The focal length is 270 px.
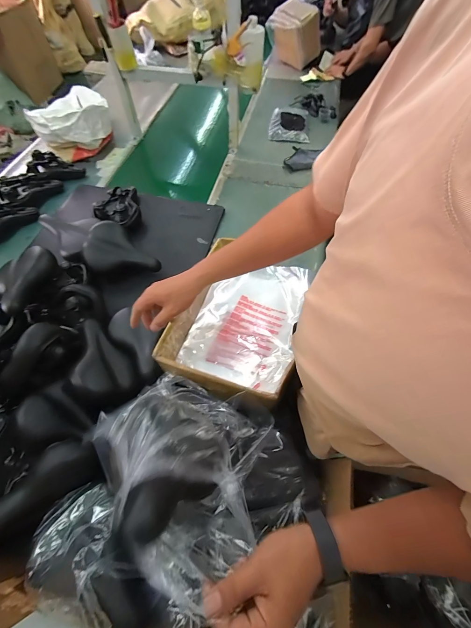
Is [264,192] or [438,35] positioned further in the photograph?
[264,192]

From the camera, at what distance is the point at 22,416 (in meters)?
0.583

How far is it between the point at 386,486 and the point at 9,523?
2.694ft

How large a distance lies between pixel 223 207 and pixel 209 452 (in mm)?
987

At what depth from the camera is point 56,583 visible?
1.438 ft

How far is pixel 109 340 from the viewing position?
740 millimetres

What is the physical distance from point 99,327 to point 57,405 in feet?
0.719

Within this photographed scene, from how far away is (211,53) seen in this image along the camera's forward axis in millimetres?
1019

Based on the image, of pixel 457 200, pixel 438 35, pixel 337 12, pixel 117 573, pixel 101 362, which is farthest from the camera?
pixel 337 12

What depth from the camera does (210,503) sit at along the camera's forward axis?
472mm

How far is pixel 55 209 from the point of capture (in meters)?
1.154

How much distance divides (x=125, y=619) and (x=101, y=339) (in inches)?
21.94

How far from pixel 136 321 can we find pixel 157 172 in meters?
1.353

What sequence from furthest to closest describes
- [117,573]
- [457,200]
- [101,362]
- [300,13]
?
1. [300,13]
2. [101,362]
3. [117,573]
4. [457,200]

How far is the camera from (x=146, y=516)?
0.974 feet

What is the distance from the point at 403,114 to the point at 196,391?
54.7cm

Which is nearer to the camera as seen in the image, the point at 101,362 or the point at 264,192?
the point at 101,362

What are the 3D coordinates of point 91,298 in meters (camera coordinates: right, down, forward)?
(-0.431, -0.045, 0.794)

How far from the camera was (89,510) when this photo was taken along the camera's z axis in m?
0.516

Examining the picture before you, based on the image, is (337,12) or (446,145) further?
(337,12)

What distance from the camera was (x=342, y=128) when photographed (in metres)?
0.369

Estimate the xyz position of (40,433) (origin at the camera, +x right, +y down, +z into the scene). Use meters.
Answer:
(-0.426, 0.261, 0.582)

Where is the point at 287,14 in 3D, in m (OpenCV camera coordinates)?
(0.304, -1.747, 1.551)
